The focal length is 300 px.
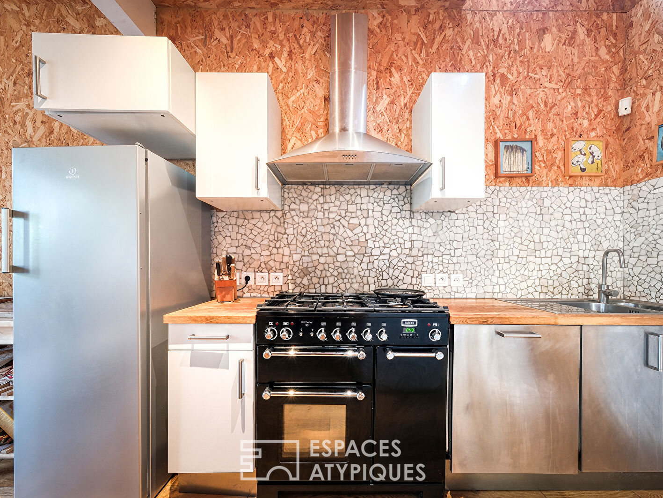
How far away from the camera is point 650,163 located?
2.14 metres

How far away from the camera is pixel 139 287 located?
1.58 meters

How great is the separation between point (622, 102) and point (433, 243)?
5.90 ft

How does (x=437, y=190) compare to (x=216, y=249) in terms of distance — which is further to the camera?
(x=216, y=249)

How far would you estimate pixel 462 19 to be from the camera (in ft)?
7.80

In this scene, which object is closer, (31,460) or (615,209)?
(31,460)

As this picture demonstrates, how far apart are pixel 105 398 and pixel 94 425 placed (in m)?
0.14

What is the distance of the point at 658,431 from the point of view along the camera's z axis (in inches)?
64.7

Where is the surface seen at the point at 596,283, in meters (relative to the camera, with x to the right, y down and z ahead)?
(2.10, 0.28, 2.36)

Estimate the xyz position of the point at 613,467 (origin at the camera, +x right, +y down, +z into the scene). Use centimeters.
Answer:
(157, 121, 165)

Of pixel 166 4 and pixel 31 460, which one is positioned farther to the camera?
pixel 166 4

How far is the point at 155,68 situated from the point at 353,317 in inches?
70.9

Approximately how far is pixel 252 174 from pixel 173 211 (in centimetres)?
54

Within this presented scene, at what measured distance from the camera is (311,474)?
5.32 feet

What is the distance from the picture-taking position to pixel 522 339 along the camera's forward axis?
166 centimetres

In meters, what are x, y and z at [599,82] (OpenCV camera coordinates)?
(2.12, -1.31, 2.36)

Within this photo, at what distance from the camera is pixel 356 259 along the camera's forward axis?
2.40 meters

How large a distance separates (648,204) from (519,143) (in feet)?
3.22

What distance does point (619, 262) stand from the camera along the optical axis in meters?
2.05

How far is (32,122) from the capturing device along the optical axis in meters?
2.38

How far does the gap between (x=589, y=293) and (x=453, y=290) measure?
42.0 inches
